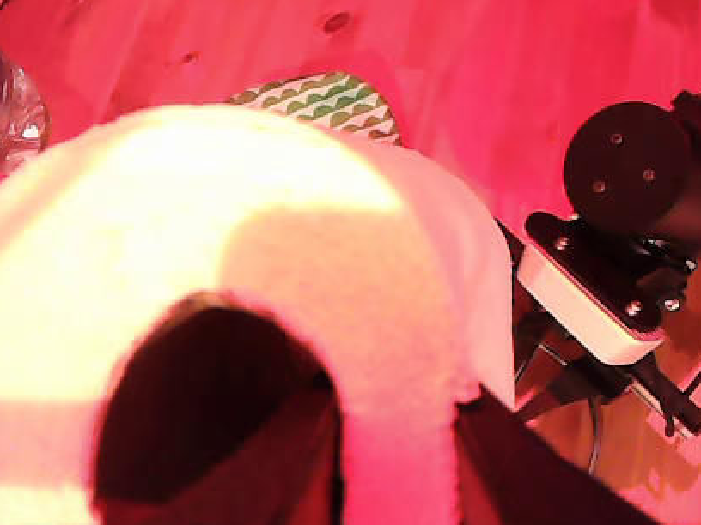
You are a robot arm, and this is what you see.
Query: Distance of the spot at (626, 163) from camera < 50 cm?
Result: Yes.
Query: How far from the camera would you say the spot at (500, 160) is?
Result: ~59.1 cm.
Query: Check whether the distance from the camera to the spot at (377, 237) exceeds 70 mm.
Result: Yes.
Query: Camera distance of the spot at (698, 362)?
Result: ~49.4 cm.
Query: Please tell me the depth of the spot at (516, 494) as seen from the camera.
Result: ~8.8 cm.
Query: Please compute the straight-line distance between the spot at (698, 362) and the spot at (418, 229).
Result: ~44.7 cm.
